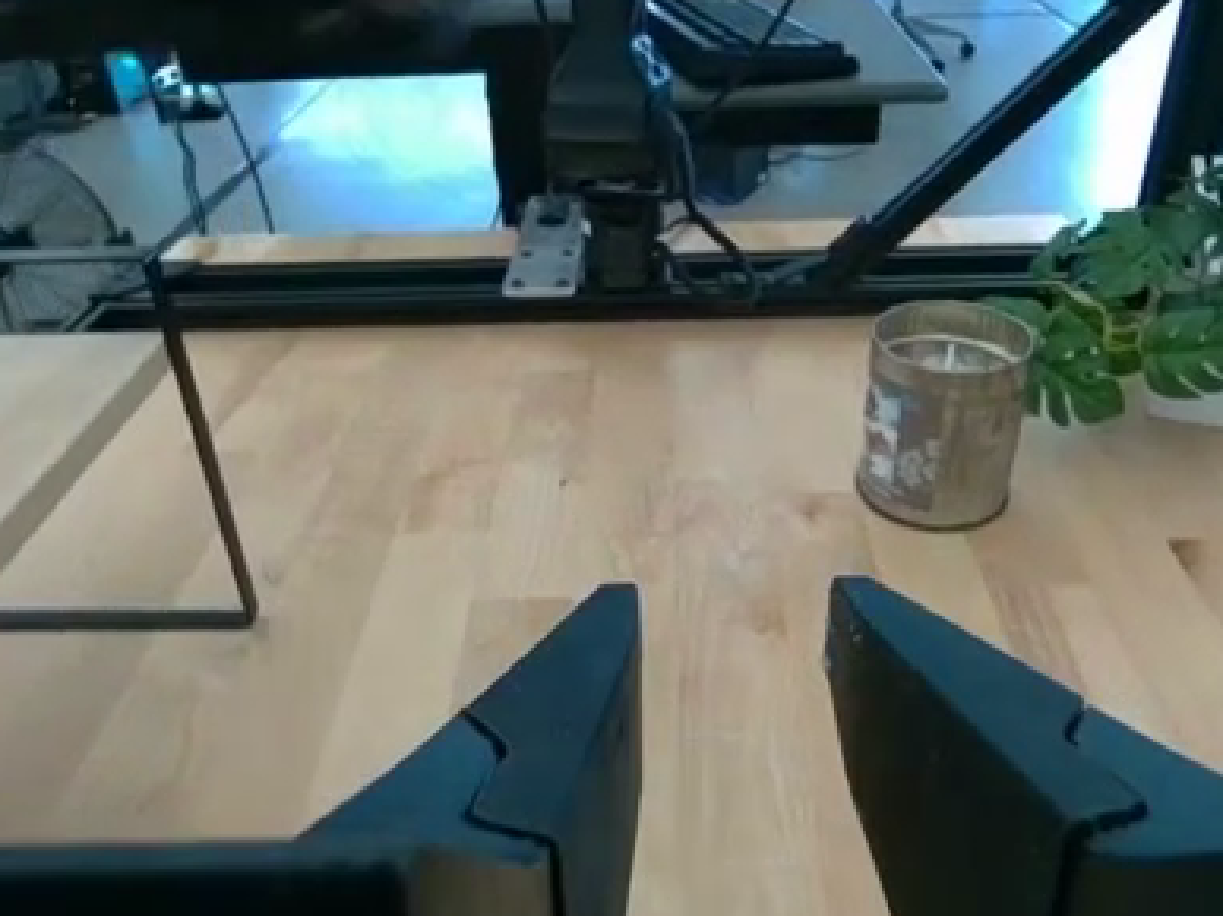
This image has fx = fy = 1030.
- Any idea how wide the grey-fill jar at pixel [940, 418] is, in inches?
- Best guess: 2.8 in.
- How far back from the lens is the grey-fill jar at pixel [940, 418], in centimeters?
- I'd say 47.2 cm.
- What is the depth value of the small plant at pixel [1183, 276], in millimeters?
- The depth is 538 mm.
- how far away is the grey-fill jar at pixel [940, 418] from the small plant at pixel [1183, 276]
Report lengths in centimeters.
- That's roughly 18.1 cm.
